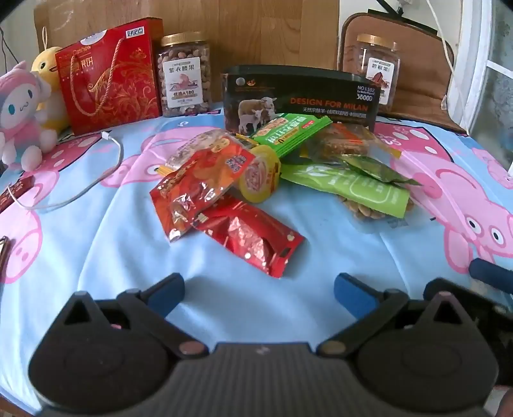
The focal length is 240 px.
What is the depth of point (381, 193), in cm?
17.4
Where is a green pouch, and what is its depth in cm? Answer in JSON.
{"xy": [389, 199], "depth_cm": 16.9}
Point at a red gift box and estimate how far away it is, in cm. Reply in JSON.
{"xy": [98, 100], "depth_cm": 30.4}
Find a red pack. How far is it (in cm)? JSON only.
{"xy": [244, 229], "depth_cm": 15.7}
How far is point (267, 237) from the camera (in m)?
0.153
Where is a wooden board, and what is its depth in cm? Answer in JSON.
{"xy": [291, 32], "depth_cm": 38.8}
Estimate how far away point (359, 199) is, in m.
0.177
